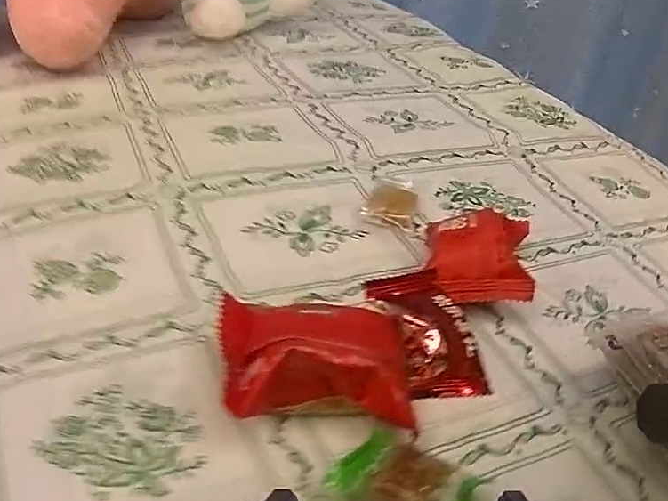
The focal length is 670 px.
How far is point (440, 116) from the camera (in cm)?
40.0
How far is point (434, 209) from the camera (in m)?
0.322
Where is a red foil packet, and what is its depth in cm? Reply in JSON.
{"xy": [307, 356], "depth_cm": 19.7}
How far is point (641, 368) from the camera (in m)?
0.210
